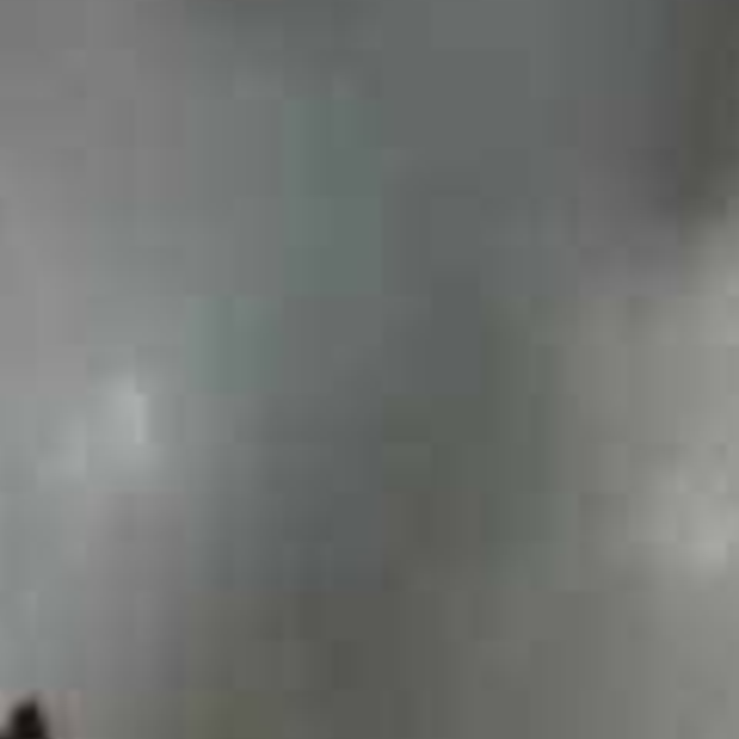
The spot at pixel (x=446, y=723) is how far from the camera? 130 millimeters
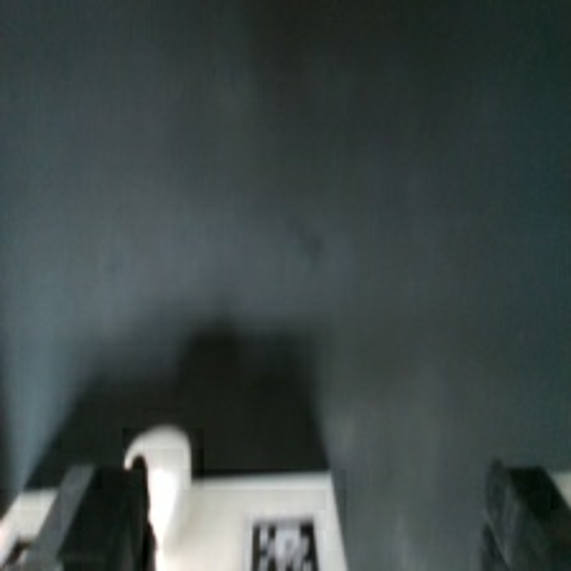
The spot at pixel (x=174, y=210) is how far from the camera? 133 millimeters
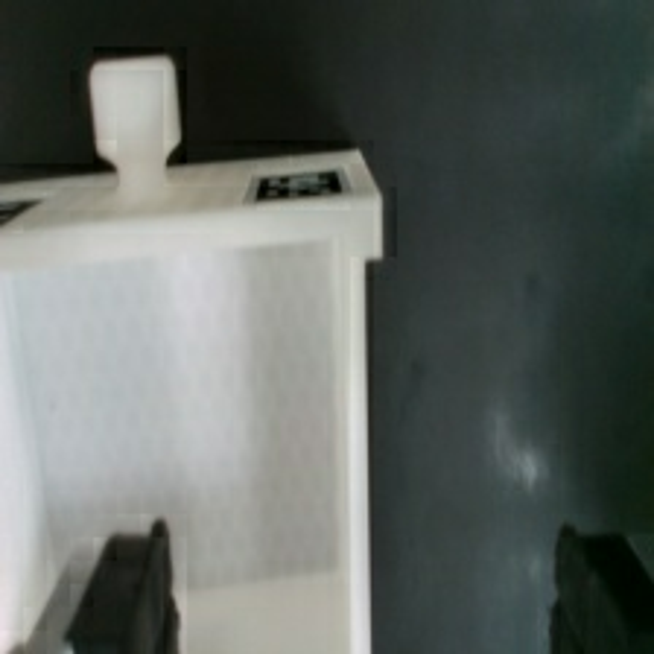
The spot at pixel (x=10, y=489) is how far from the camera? 134 millimeters
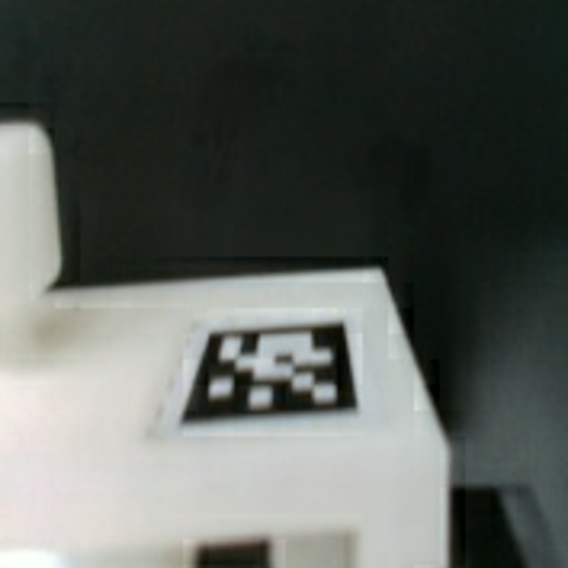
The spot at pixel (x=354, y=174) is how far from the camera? 88 millimeters
